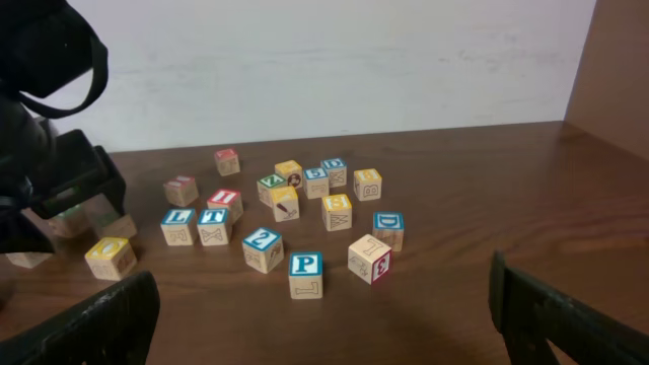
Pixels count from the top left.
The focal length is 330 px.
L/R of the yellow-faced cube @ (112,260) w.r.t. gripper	Left.
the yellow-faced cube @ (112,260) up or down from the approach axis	Down.
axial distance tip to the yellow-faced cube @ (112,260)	180mm.
